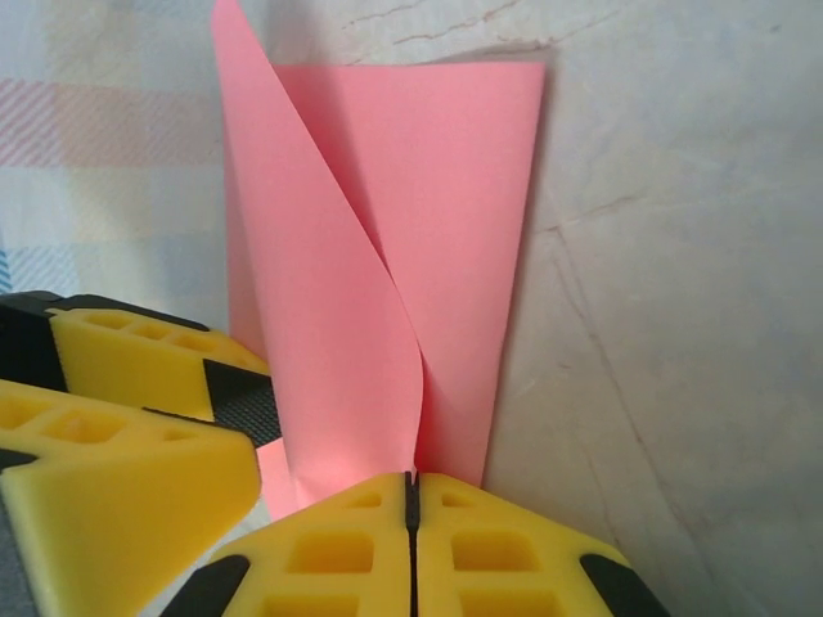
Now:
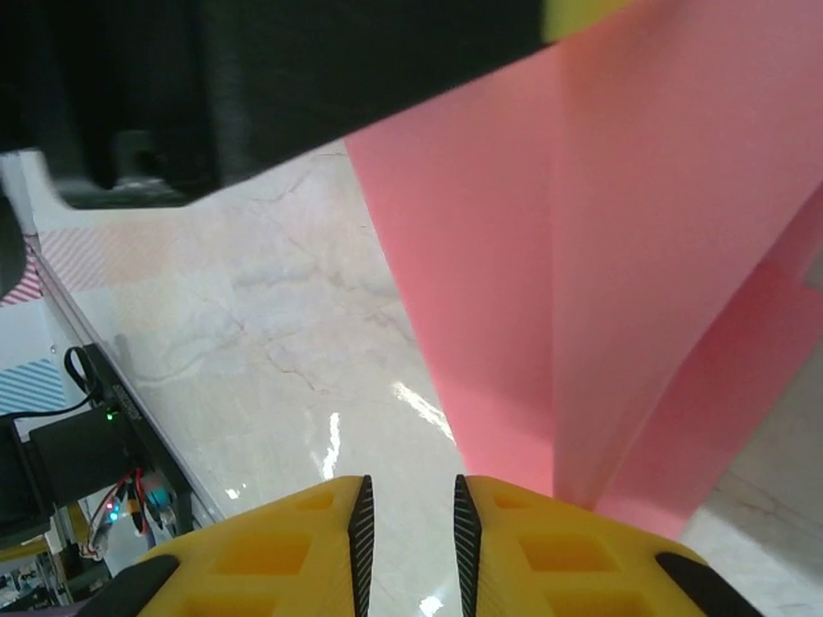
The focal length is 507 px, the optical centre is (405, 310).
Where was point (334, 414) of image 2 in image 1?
out of view
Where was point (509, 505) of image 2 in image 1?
on the gripper
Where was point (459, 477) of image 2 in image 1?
on the gripper
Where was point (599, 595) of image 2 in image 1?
on the gripper
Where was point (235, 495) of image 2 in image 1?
out of view
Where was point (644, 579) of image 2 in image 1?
on the gripper
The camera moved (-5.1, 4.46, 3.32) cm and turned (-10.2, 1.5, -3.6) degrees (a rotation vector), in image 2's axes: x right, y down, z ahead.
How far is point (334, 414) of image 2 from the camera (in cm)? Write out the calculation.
In image 1: out of view, so can't triangulate
Estimated depth: about 17.7 cm
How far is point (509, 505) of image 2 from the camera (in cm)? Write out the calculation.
In image 1: it moves with the camera, so can't triangulate
Estimated depth: about 7.7 cm
